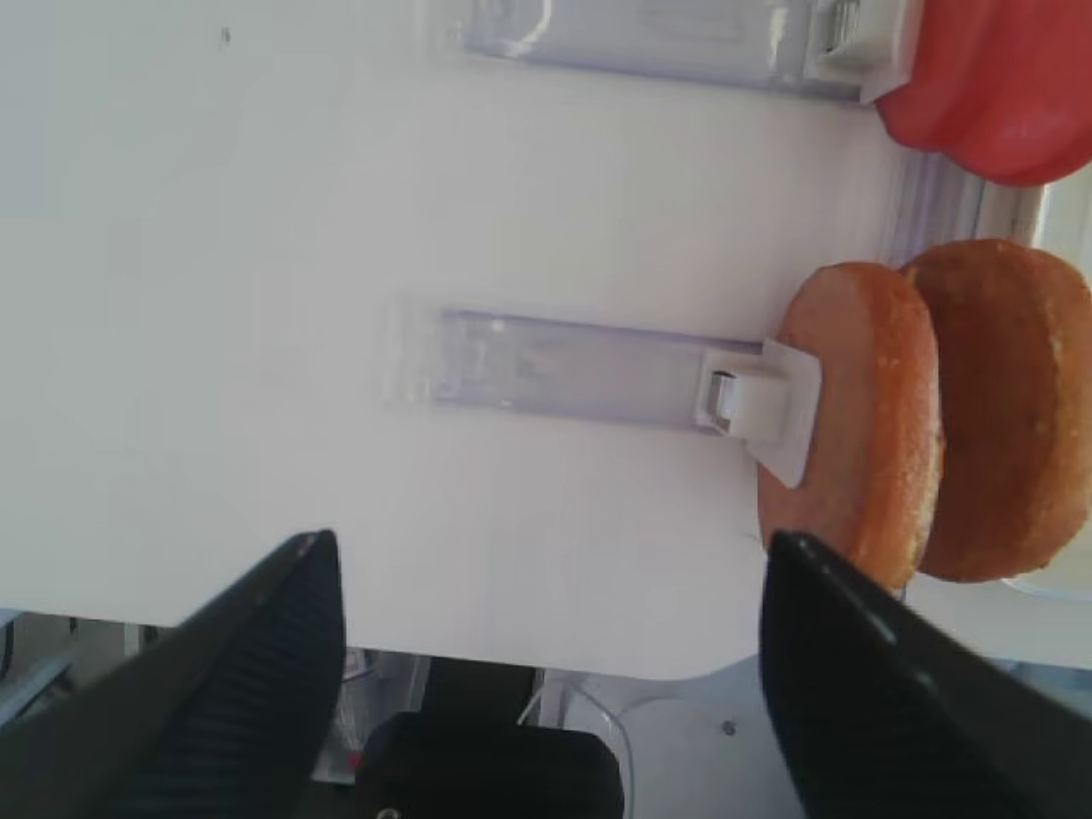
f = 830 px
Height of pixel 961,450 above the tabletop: 6.8 cm.
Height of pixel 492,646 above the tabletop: 0.0 cm.
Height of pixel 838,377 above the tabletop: 7.2 cm.
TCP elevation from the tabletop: 17.0 cm.
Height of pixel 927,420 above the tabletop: 9.7 cm.
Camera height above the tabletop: 28.6 cm.
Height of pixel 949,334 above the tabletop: 5.6 cm.
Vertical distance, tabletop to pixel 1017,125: 5.4 cm.
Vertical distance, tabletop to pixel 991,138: 4.7 cm.
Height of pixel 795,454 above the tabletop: 5.5 cm.
